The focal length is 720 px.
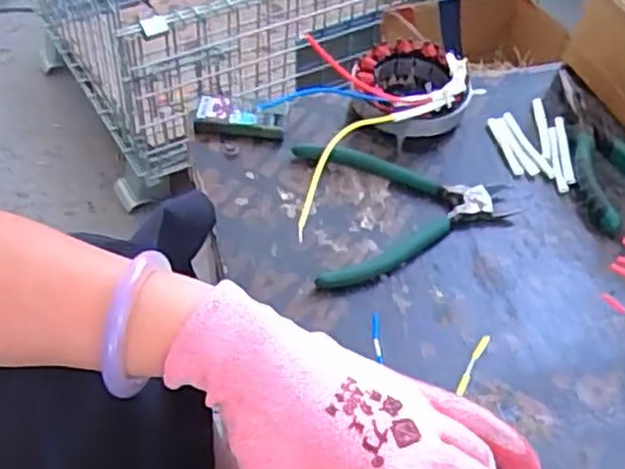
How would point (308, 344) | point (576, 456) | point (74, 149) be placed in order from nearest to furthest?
point (308, 344) → point (576, 456) → point (74, 149)

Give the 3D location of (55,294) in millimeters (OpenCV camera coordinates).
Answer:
(-119, 28, 330)

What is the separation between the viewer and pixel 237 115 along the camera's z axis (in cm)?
53.3

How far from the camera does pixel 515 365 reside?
42.6cm

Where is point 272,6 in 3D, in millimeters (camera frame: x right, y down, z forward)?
(-59, -336, 1054)

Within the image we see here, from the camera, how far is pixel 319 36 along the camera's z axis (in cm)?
113.7

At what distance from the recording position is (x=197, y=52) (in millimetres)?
1033

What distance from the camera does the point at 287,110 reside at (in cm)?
54.4

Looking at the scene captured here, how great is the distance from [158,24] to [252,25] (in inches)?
5.70

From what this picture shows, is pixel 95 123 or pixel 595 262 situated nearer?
pixel 595 262

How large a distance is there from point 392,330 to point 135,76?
2.318ft

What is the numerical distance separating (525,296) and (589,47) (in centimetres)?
25.0

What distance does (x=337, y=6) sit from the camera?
1.122 meters

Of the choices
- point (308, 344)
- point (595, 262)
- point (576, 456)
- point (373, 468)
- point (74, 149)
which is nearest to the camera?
point (373, 468)

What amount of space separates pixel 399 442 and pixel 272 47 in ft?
2.877

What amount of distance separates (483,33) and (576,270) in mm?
859

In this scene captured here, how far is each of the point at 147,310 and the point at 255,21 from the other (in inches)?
31.73

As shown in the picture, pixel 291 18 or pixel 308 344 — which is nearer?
pixel 308 344

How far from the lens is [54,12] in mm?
1417

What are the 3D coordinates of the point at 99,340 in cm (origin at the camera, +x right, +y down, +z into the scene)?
(-9.9, 4.9, 33.1)

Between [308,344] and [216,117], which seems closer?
[308,344]

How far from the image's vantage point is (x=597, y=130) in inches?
21.46

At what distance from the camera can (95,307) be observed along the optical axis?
32.9cm
